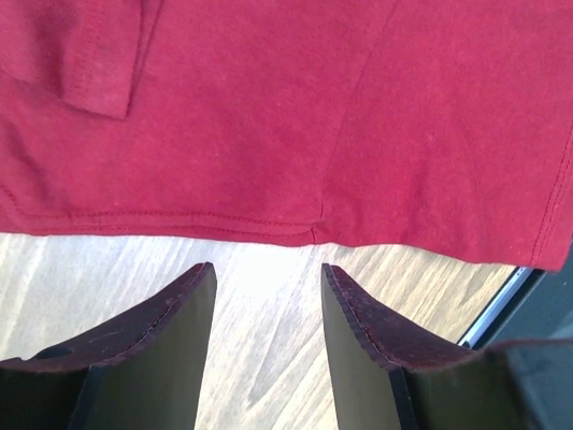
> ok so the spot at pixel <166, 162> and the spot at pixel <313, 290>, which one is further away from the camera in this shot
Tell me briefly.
The more distant is the spot at pixel <313, 290>.
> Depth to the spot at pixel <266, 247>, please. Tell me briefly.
It's roughly 9.4 inches from the lens.
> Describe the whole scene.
A red piece of fabric with stitched hems is spread across a pale wood-grain surface, with part of it folded over at the upper left. Two dark gripper fingers reach in from the bottom of the view, just short of the fabric's edge. At the lower right, a dark area with a light edge borders the wood-grain surface.
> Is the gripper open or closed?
Open, with a gap between its fingers.
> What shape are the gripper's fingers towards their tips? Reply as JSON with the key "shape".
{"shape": "tapered"}
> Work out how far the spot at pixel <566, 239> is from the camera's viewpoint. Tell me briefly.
10.1 inches from the camera.
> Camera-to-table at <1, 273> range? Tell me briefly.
8.8 inches from the camera.
